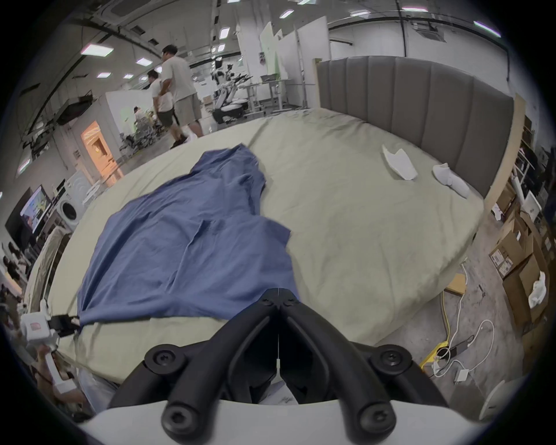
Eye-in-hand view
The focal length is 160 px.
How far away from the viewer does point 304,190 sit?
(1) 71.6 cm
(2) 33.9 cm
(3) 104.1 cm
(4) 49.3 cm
2
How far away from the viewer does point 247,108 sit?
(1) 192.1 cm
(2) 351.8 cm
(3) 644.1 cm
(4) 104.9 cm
2
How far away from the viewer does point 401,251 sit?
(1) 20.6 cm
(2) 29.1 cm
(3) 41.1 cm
1
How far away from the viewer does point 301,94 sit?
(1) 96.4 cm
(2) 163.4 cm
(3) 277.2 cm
3
